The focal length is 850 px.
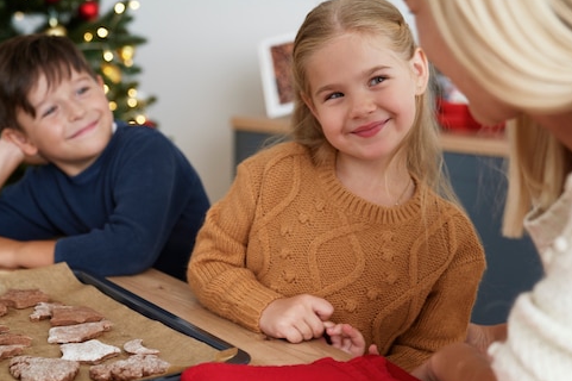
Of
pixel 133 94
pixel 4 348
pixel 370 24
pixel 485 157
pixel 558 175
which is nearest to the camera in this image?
pixel 558 175

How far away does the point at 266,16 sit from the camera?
4.01 meters

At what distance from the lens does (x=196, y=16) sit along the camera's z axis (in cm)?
402

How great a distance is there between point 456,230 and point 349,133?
236 millimetres

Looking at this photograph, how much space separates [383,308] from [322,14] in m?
0.49

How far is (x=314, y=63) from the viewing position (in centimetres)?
138

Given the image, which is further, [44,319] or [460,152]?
[460,152]

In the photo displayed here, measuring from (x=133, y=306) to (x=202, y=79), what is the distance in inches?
116

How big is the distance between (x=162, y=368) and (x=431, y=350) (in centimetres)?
54

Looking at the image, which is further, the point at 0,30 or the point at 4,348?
the point at 0,30

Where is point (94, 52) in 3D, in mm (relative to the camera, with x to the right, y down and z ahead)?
(-730, -523, 3241)

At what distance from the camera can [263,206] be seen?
143 cm

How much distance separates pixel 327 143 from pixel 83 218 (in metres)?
0.58

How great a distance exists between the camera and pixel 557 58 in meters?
0.67

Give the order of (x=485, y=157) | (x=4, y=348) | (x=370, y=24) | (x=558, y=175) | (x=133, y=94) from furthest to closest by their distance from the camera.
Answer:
(x=133, y=94) → (x=485, y=157) → (x=370, y=24) → (x=4, y=348) → (x=558, y=175)

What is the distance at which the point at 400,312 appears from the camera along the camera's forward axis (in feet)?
4.52

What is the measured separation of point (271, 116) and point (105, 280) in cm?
237

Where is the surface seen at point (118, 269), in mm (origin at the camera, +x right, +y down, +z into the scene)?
(-292, 138, 1477)

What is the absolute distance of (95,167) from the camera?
1.77 meters

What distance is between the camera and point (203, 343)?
1063 millimetres

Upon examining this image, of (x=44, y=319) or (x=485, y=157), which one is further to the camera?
(x=485, y=157)

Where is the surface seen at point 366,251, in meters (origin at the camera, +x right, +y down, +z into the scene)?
(0.13, 0.10, 1.39)

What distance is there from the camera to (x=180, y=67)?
13.4ft
